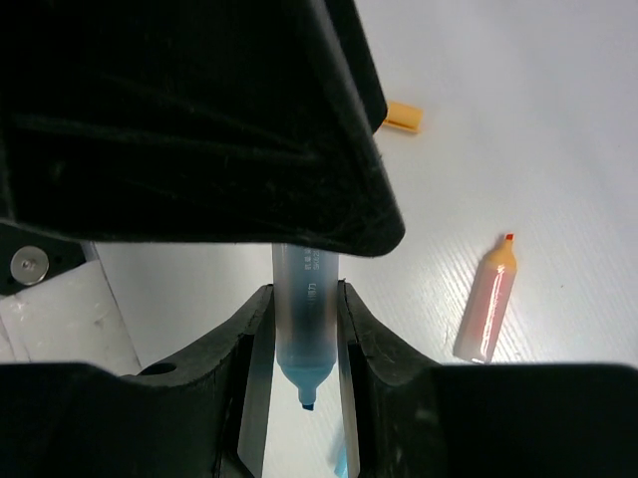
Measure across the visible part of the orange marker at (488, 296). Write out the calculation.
True size ≈ 2.5 cm
Opposite edges: (472, 292), (506, 302)
Size in pixels = √((506 − 472)² + (302 − 292)²) = 35 px
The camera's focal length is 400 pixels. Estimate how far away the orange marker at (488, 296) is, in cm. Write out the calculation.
Depth = focal length × true size ÷ size in pixels = 400 × 2.5 ÷ 35 = 28.6 cm
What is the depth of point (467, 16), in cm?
33.0
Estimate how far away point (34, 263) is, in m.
0.31
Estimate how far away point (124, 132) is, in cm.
6.5
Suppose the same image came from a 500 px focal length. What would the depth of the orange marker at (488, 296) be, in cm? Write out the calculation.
Depth = focal length × true size ÷ size in pixels = 500 × 2.5 ÷ 35 = 35.7 cm
